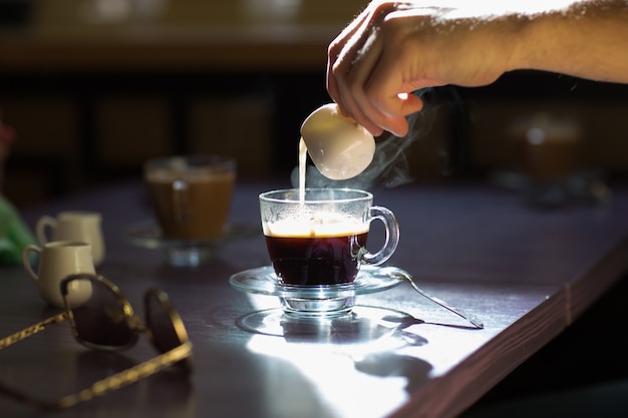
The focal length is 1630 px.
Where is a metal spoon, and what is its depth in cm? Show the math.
Position in the image: (431, 298)
Opposite edges: (383, 267), (484, 327)
Size in pixels = sqrt((484 - 383)^2 + (327 - 267)^2) = 117 px
Actual size ≈ 8.9 cm
Distance = focal length * actual size / size in pixels = 1630 * 8.9 / 117 = 124.0 cm
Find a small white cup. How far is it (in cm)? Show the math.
Position in the image: (59, 270)
Opposite edges: (30, 245), (88, 297)
Size in pixels = sqrt((88 - 30)^2 + (297 - 245)^2) = 78 px
Actual size ≈ 6.1 cm
Distance = focal length * actual size / size in pixels = 1630 * 6.1 / 78 = 127.5 cm
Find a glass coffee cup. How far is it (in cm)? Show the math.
Position in the image: (322, 244)
Opposite edges: (288, 311), (351, 189)
Size in pixels = sqrt((351 - 288)^2 + (311 - 189)^2) = 137 px
Actual size ≈ 10.2 cm
Distance = focal length * actual size / size in pixels = 1630 * 10.2 / 137 = 121.4 cm
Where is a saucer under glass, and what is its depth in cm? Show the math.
Position in the image: (313, 294)
Opposite edges: (231, 284), (397, 284)
Size in pixels = 397 - 231 = 166 px
Actual size ≈ 12.4 cm
Distance = focal length * actual size / size in pixels = 1630 * 12.4 / 166 = 121.8 cm
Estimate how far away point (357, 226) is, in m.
1.22
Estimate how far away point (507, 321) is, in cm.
119.3
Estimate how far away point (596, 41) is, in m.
1.25
